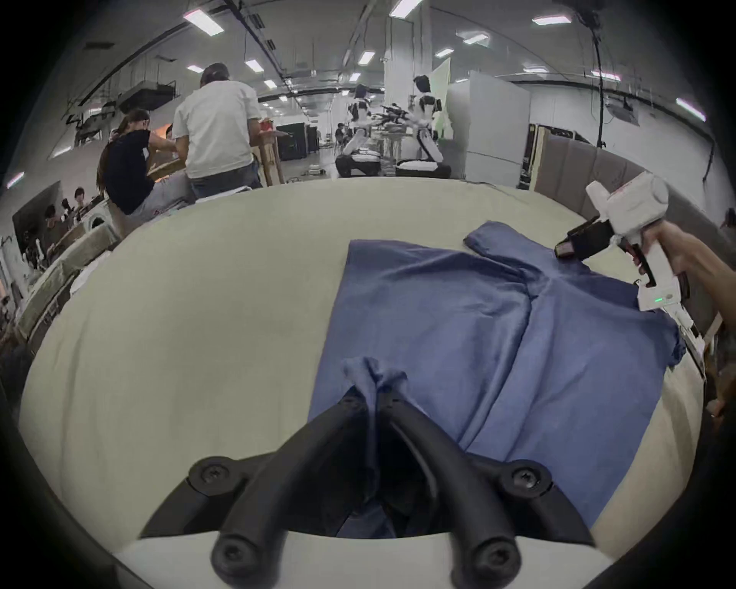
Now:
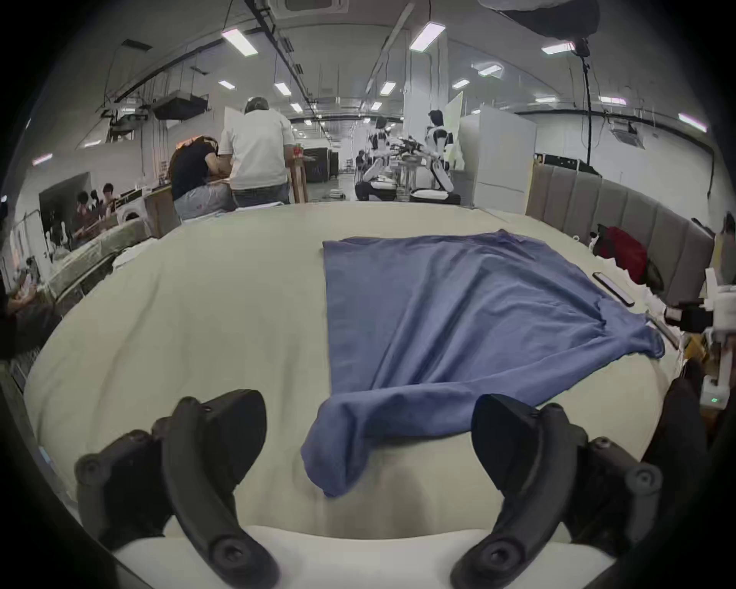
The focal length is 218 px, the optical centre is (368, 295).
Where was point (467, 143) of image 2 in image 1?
[455, 111]
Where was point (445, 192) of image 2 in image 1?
[434, 163]
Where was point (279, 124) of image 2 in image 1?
[241, 94]
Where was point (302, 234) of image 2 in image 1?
[253, 242]
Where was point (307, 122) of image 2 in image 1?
[282, 98]
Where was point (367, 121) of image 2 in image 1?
[345, 93]
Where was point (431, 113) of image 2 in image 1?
[417, 79]
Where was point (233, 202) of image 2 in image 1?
[192, 192]
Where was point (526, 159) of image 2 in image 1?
[521, 129]
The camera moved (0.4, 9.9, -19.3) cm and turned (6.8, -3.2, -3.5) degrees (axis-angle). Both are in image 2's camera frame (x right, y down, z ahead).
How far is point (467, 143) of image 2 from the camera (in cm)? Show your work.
Same point in image 1: (455, 111)
Lens distortion: too large to triangulate
Depth by eye ≈ 266.4 cm
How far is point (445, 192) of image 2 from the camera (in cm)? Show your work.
Same point in image 1: (434, 163)
Lens distortion: too large to triangulate
Depth by eye ≈ 266.7 cm
